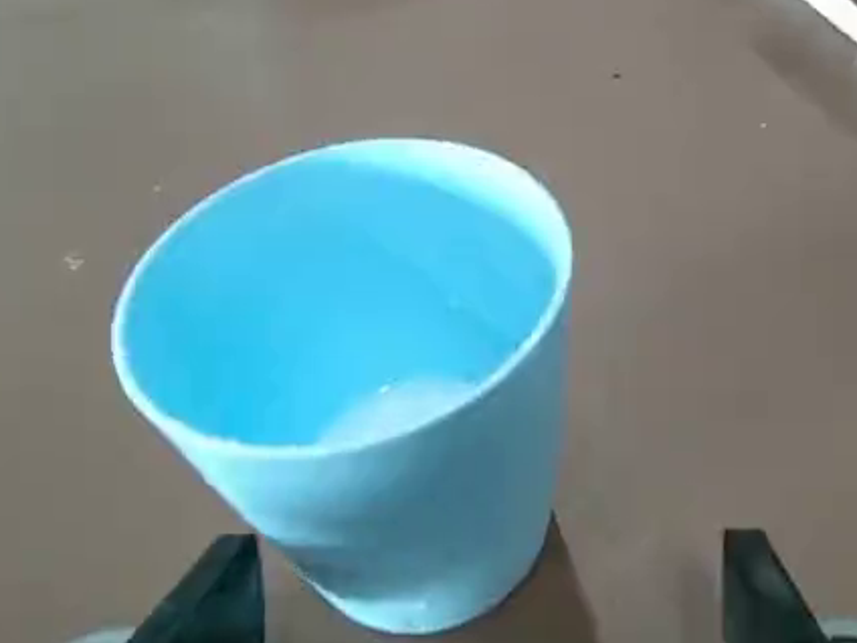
### Determine the left-right offset of the blue cup located at 340,334 from the fingertips.
left by 0.037 m

### Teleop check: in the wrist view, should I jog up or down to line up with the blue cup located at 340,334, and how far?
up by 0.036 m

### How far does the arm still need to advance before the fingertips are even with the blue cup located at 340,334?
0.025 m

